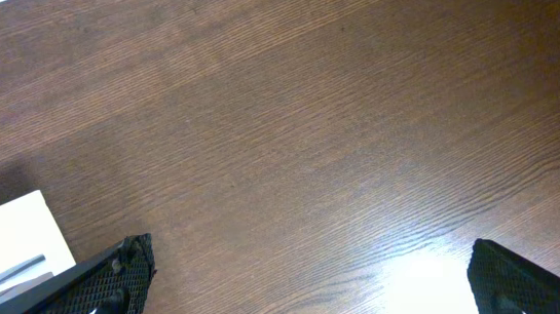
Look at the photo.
Prompt: State whether the tray at x=13, y=236 appears left or right of the gripper.
Response: left

Prompt: What is the projected distance from the fingertips to the tray at x=13, y=236 along the approach direction?
Response: 0.167 m

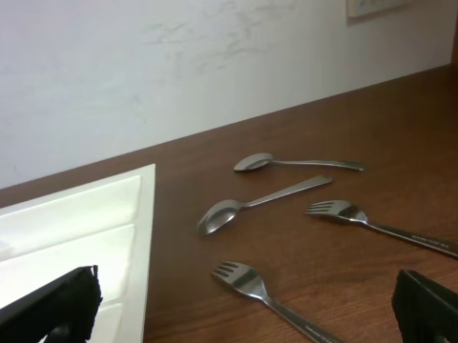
Prompt: State whether the fork at x=256, y=285 appears left or right of the gripper.
Response: right

Prompt: What is the projected distance from the fingertips to the fork at x=256, y=285 along the approach direction?
Response: 0.152 m

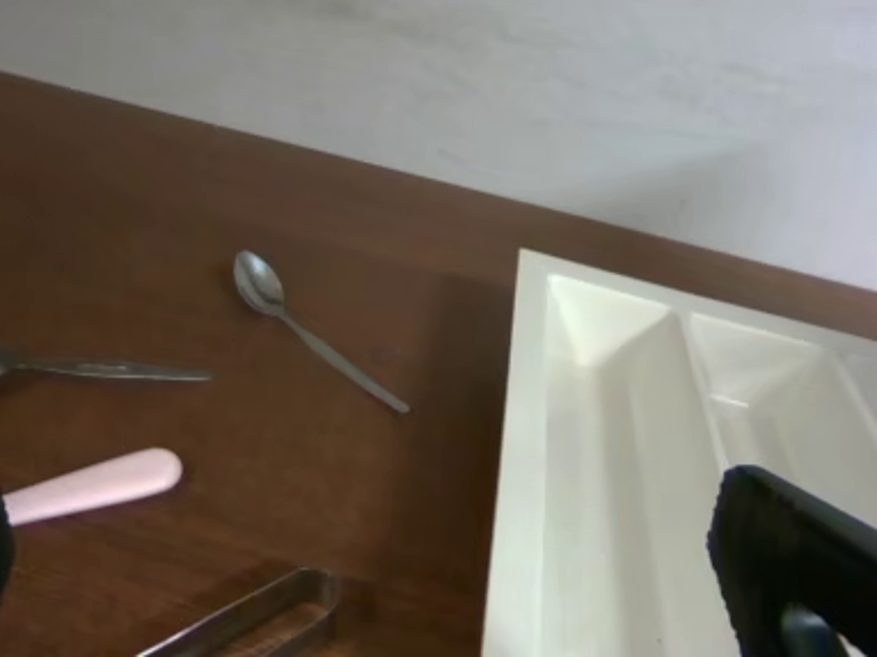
Prompt: State whether the knife at x=69, y=500 appears left or right of the gripper.
Response: left

Prompt: What is the projected distance from the fingertips to the knife at x=69, y=500 along the approach direction?
Response: 0.144 m

